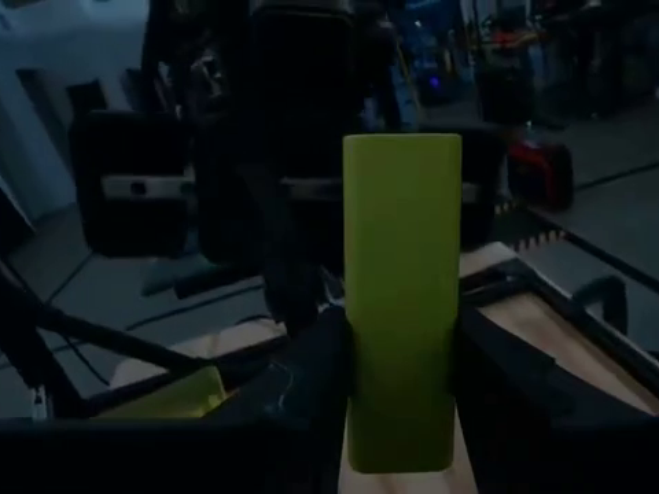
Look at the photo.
Question: Depth estimate for the spot at pixel 387,449, please.
(a) 7 cm (b) 10 cm
Answer: b

Question: the depth at the lime block located at 402,275?
(a) 9 cm (b) 16 cm
Answer: a

Question: Could you tell me how far apart the lime block located at 402,275 and the spot at pixel 387,449 really are?
(a) 4 cm (b) 6 cm (c) 3 cm (d) 8 cm
Answer: a

Question: Camera-to-spot at pixel 537,199 range?
(a) 502 cm (b) 100 cm (c) 294 cm (d) 172 cm
Answer: c

Question: camera to the spot at pixel 614,194 distance pls
(a) 588 cm (b) 856 cm (c) 404 cm (d) 278 cm
Answer: d

Question: From the camera, how far is the spot at pixel 559,218?
(a) 105 cm (b) 65 cm (c) 269 cm (d) 168 cm
Answer: c

